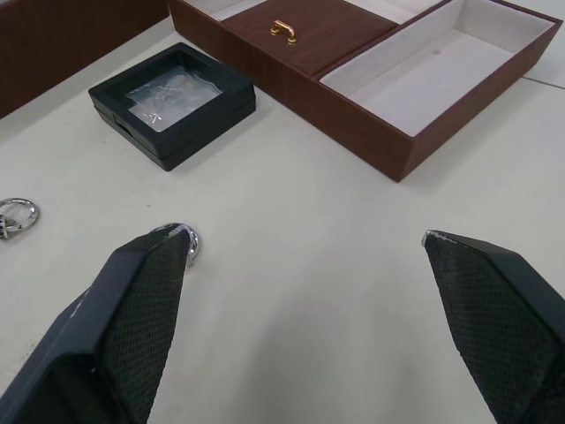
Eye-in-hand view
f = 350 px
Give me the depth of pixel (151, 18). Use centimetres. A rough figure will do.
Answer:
I'd estimate 26 cm.
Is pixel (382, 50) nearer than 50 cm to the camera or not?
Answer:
yes
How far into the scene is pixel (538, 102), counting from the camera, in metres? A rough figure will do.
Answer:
About 0.21 m from the camera.
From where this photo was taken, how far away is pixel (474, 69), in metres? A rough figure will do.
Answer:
Close to 0.22 m.
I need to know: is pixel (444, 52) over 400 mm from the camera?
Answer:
no
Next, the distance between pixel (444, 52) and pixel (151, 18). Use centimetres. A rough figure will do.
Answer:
Straight line: 22 cm.
